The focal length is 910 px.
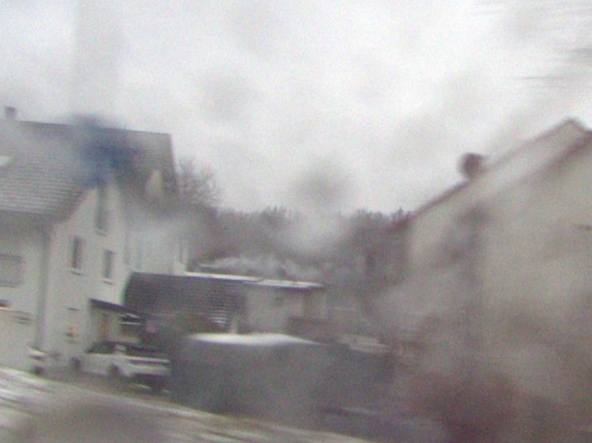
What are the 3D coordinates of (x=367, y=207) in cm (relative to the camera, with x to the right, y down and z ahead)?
(94, -16, 1172)

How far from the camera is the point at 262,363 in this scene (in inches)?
594

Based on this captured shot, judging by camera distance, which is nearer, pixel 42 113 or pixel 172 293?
pixel 42 113

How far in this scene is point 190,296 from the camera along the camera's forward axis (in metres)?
56.3

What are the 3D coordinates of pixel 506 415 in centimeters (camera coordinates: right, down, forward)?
(186, 164, 774)

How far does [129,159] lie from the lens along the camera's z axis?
7843 mm

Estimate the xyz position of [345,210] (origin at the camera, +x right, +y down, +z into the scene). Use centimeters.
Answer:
(66, -13, 1174)

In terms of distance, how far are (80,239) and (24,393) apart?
493 cm

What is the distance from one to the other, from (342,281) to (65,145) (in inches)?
220

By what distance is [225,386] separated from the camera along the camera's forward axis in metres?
15.1

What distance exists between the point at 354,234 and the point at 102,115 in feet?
15.6

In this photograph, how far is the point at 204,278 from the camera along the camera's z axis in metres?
57.7

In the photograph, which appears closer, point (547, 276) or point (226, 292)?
point (547, 276)

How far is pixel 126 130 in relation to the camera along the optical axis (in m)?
7.84

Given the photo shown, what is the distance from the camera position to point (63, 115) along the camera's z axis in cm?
748

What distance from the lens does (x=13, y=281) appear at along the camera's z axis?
35.1 meters

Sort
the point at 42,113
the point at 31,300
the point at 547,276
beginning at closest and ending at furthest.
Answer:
1. the point at 42,113
2. the point at 547,276
3. the point at 31,300

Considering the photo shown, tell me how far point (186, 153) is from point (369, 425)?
445 centimetres

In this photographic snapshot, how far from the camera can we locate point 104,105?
7686mm

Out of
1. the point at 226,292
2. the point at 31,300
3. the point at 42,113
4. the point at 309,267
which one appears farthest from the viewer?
the point at 226,292

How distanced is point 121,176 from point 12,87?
1.00 m

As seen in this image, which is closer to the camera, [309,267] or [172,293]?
[309,267]

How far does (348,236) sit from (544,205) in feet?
47.3
